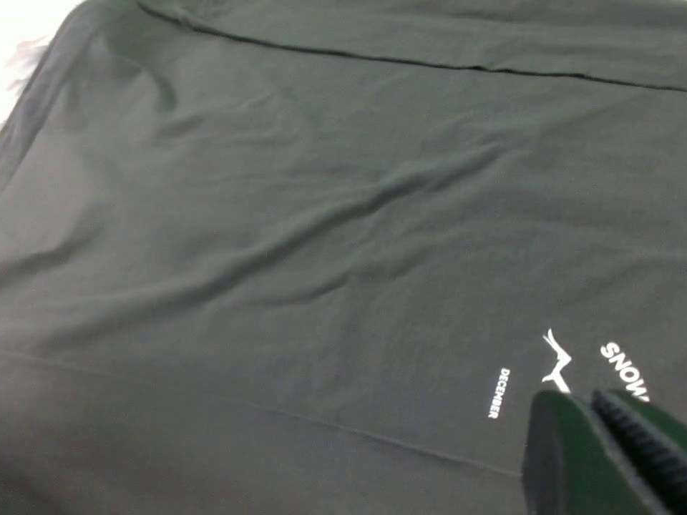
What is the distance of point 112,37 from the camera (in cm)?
57.2

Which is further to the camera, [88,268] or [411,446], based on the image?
[88,268]

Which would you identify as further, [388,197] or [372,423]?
[388,197]

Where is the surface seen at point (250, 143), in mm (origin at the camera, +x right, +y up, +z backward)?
(-71, 87, -496)

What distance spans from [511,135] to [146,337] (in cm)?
28.3

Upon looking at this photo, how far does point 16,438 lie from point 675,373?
1.215 feet

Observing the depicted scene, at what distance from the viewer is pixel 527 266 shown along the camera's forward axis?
39.5 cm

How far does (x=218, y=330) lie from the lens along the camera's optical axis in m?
0.402

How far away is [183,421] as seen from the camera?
1.212ft

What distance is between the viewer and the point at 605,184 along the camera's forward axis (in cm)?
42.3

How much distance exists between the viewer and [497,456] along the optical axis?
0.330m

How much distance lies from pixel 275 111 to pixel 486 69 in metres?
0.168

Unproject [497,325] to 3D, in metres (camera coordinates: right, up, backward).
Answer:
(0.089, -0.040, -0.375)

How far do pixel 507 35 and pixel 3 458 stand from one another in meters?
0.465

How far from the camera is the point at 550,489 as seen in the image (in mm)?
86

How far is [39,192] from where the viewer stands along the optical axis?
49.9 cm

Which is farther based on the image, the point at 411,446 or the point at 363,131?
the point at 363,131

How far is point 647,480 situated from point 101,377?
362mm

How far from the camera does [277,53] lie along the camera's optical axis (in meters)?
0.559

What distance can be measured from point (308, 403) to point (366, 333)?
0.054 m

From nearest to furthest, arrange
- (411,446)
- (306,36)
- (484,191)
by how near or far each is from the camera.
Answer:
(411,446) → (484,191) → (306,36)

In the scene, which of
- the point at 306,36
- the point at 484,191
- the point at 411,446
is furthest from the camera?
the point at 306,36

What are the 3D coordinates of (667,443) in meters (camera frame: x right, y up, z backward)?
(0.046, -0.026, -0.091)
